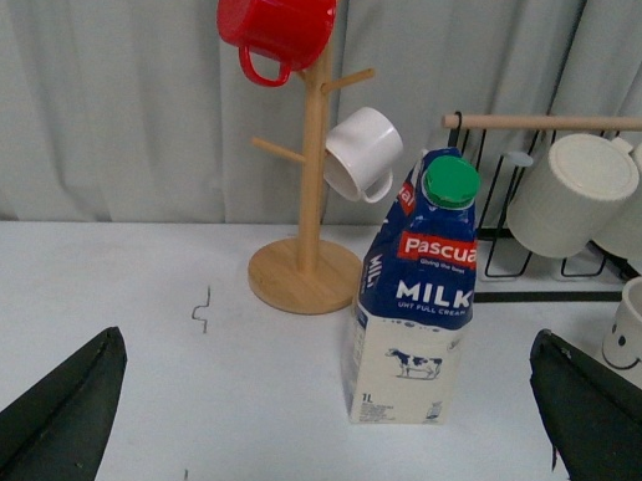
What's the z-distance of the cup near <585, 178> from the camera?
around 420 mm
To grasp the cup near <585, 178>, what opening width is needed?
around 78 mm
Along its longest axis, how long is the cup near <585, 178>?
around 128 mm
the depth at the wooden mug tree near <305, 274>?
around 529 mm
